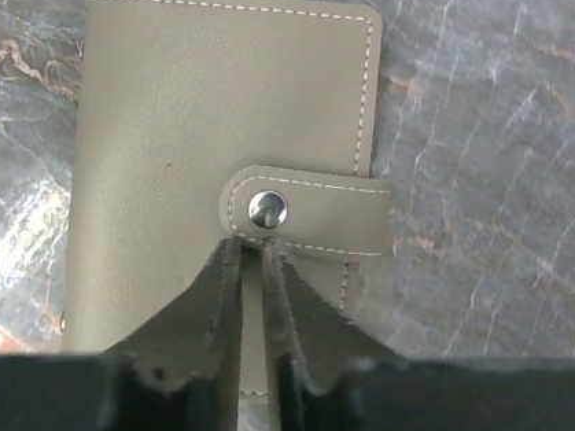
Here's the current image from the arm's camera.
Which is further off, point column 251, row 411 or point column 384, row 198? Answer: point column 384, row 198
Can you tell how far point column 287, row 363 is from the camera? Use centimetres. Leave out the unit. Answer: 7.5
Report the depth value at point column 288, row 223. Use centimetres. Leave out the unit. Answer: 15.4
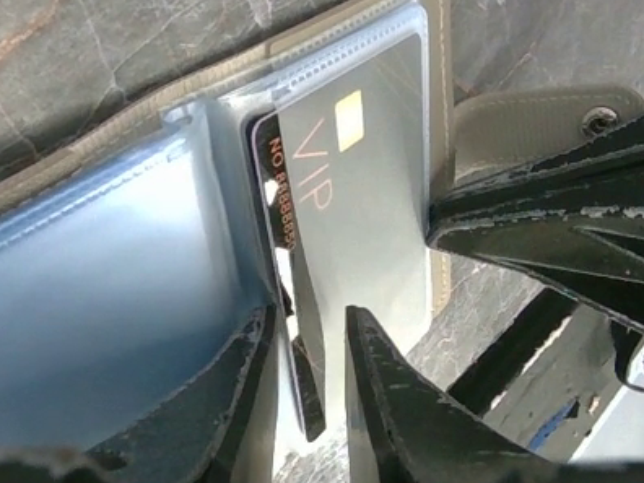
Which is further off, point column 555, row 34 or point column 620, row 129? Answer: point column 555, row 34
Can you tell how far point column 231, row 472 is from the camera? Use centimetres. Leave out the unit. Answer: 7.1
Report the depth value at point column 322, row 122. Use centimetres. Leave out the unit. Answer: 13.9
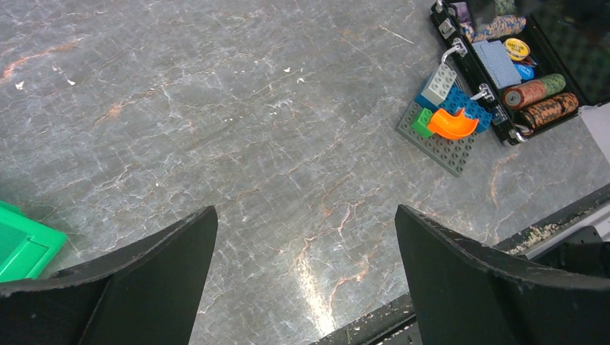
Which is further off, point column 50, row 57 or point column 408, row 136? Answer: point column 408, row 136
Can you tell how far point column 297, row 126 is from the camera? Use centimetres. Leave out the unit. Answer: 43.3
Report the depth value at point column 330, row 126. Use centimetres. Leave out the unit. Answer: 45.0
